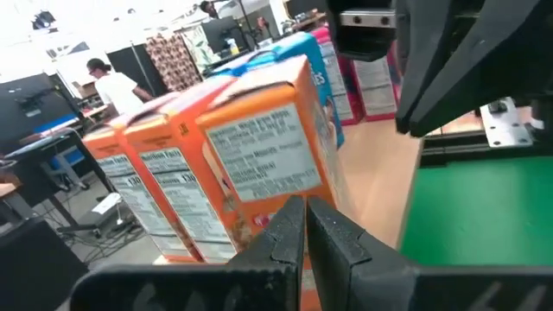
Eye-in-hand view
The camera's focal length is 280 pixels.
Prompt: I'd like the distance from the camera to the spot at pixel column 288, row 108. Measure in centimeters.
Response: around 10.1 centimeters

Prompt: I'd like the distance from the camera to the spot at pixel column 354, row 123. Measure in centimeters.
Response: around 35.3 centimeters

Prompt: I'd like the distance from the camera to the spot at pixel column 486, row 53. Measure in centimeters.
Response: around 11.4 centimeters

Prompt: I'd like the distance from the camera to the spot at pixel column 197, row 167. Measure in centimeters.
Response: around 15.6 centimeters

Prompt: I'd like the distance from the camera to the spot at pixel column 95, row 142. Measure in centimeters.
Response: around 18.5 centimeters

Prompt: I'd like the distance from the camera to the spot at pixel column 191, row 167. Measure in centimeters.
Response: around 15.4 centimeters

